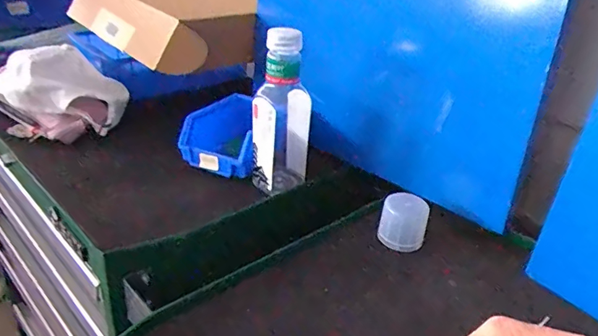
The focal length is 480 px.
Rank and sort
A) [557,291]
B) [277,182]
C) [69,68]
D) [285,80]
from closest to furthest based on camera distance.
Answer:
[557,291], [285,80], [277,182], [69,68]

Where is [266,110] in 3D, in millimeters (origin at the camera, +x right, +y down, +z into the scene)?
(-38, -68, 558)

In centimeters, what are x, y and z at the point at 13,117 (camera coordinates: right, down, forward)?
(-48.9, -8.7, 82.7)

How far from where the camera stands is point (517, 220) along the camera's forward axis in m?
0.59

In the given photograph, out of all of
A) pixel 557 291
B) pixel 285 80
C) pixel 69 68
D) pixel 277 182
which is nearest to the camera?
pixel 557 291

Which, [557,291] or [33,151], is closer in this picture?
[557,291]

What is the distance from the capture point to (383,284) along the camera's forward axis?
57.9cm

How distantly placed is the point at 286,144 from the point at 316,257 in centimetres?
16.5

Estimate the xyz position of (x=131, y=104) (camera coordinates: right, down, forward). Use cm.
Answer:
(-27.1, -10.4, 77.8)

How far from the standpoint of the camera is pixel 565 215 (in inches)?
18.67

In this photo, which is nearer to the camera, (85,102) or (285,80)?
(285,80)

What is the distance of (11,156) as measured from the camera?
71.2cm

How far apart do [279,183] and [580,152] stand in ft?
1.16

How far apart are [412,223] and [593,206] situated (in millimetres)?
178

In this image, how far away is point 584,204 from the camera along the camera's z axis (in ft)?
1.53

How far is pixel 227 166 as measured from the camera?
2.071 feet

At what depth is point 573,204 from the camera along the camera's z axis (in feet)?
1.54

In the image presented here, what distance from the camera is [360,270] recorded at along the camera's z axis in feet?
1.87

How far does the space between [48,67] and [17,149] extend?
15.7cm

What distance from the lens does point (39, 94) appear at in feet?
2.48

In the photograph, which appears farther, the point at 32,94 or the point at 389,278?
the point at 32,94

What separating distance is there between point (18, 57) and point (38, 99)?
0.224ft

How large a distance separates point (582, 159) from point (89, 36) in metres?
0.93
